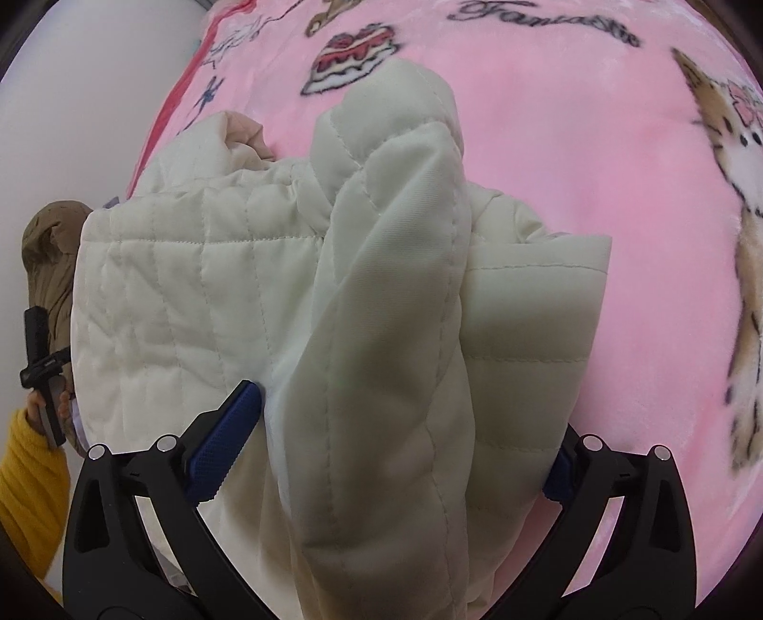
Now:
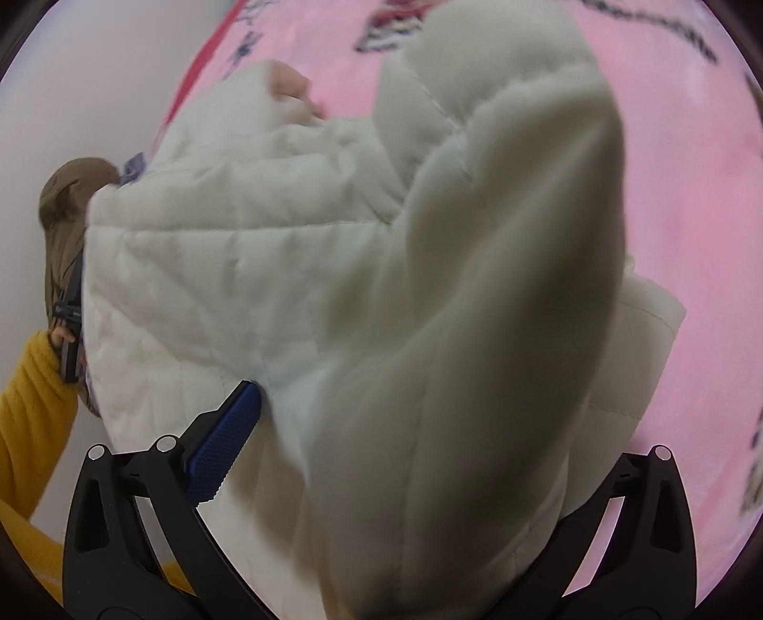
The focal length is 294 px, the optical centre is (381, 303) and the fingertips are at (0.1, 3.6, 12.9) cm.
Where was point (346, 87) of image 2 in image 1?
[293, 128]
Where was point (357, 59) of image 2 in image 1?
[302, 103]
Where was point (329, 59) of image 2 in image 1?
[280, 104]
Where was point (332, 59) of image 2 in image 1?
[282, 104]
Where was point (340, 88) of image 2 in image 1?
[288, 130]
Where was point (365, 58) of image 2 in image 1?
[309, 102]
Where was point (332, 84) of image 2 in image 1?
[282, 127]
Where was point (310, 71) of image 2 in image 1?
[263, 116]
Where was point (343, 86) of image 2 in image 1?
[290, 128]
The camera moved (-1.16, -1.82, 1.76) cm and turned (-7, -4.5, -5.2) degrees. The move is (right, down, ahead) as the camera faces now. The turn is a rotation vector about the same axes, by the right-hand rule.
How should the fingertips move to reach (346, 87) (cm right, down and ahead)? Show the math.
In image 1: (293, 128)
Lens distortion: too large to triangulate
Depth ≈ 15.9 cm
Right of the camera ≈ -2.3 cm
Down from the camera ≈ -14.7 cm
Offset = (right, down, depth) - fingertips = (-2.3, -14.7, 15.9) - (0.1, 3.6, 12.9) = (-2.4, -18.3, 3.0) cm
Between the fingers? no
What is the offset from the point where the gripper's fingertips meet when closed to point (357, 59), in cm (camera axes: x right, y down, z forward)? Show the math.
In image 1: (302, 103)
Lens distortion: too large to triangulate
Depth ≈ 15.6 cm
Right of the camera ≈ -1.7 cm
Down from the camera ≈ -17.5 cm
Offset = (right, down, depth) - fingertips = (-1.7, -17.5, 15.6) - (0.1, 3.6, 12.9) = (-1.8, -21.1, 2.7) cm
Between the fingers? no
